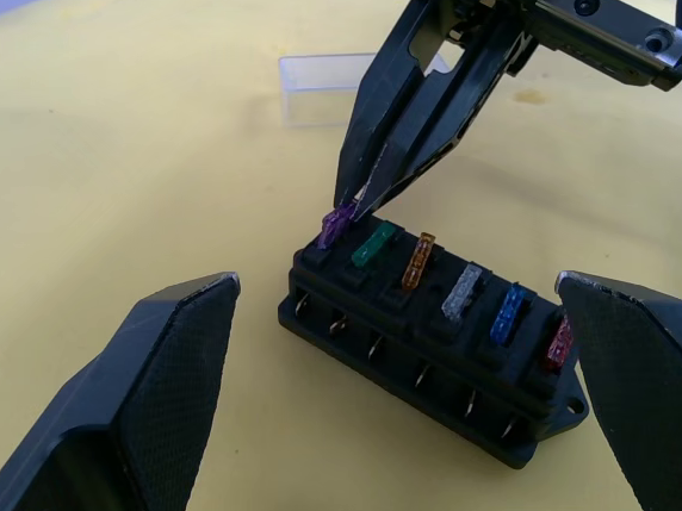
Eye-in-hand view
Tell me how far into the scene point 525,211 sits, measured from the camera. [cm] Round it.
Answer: About 21 cm.
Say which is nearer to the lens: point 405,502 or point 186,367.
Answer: Point 186,367.
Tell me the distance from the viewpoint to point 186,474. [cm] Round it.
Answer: About 8 cm.
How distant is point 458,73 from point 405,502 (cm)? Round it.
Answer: About 13 cm.
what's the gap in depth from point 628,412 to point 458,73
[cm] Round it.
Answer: About 7 cm.
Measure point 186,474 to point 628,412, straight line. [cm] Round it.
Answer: About 7 cm.
